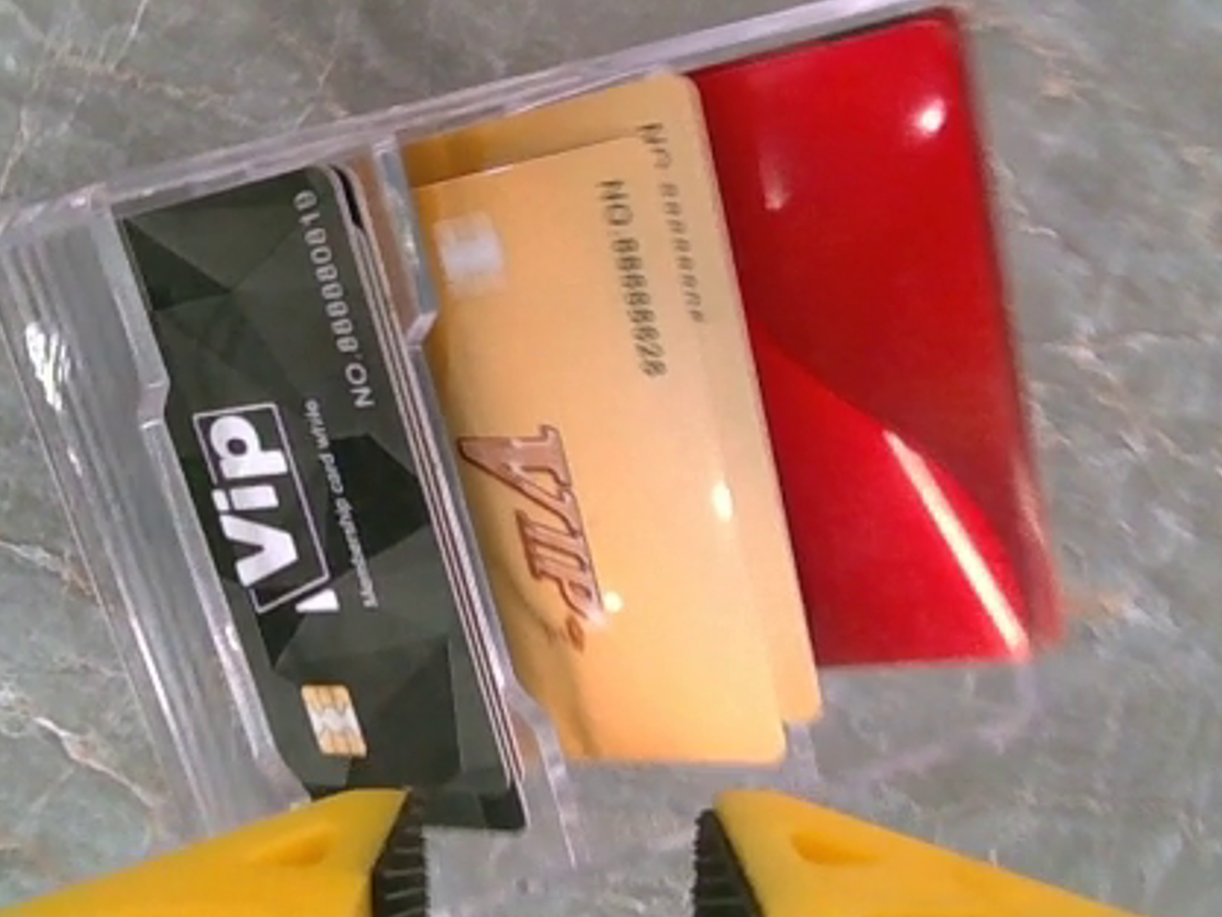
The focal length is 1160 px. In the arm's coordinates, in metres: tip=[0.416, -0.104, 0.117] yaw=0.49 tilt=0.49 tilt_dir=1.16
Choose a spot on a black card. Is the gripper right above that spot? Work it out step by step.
Black card: at (309, 505)
Where the gripper would land: (378, 619)
Error right in the picture ≈ -0.007 m
Error up in the picture ≈ 0.014 m
Picture right, in the arm's axes = (cos(yaw), sin(yaw)) = (cos(0.49), sin(0.49)) = (0.882, 0.471)
Picture up, in the arm's axes = (-sin(yaw), cos(yaw)) = (-0.471, 0.882)
Move = error right × picture right + error up × picture up = -0.007 × (0.882, 0.471) + 0.014 × (-0.471, 0.882) = (-0.013, 0.009) m
Goal = tip + move = (0.416, -0.104) + (-0.013, 0.009) = (0.403, -0.095) m
Length of the move = √((-0.013)² + 0.009²) = 0.016 m
Lined up (within 0.02 m)? 0.016 < 0.02, so yes
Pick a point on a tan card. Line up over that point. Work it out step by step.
Tan card: at (608, 476)
Where the gripper would land: (378, 619)
Error right in the picture ≈ 0.029 m
Error up in the picture ≈ 0.018 m
Picture right, in the arm's axes = (cos(yaw), sin(yaw)) = (cos(0.49), sin(0.49)) = (0.882, 0.471)
Picture up, in the arm's axes = (-sin(yaw), cos(yaw)) = (-0.471, 0.882)
Move = error right × picture right + error up × picture up = 0.029 × (0.882, 0.471) + 0.018 × (-0.471, 0.882) = (0.017, 0.030) m
Goal = tip + move = (0.416, -0.104) + (0.017, 0.030) = (0.433, -0.074) m
Length of the move = √(0.017² + 0.030²) = 0.034 m
Lined up to begin with (within 0.02 m)? 0.034 ≥ 0.02, so no
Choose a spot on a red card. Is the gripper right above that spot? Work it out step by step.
Red card: at (871, 300)
Where the gripper would land: (378, 619)
Error right in the picture ≈ 0.060 m
Error up in the picture ≈ 0.040 m
Picture right, in the arm's axes = (cos(yaw), sin(yaw)) = (cos(0.49), sin(0.49)) = (0.882, 0.471)
Picture up, in the arm's axes = (-sin(yaw), cos(yaw)) = (-0.471, 0.882)
Move = error right × picture right + error up × picture up = 0.060 × (0.882, 0.471) + 0.040 × (-0.471, 0.882) = (0.034, 0.064) m
Goal = tip + move = (0.416, -0.104) + (0.034, 0.064) = (0.450, -0.040) m
Length of the move = √(0.034² + 0.064²) = 0.072 m
Lined up (within 0.02 m)? 0.072 ≥ 0.02, so no
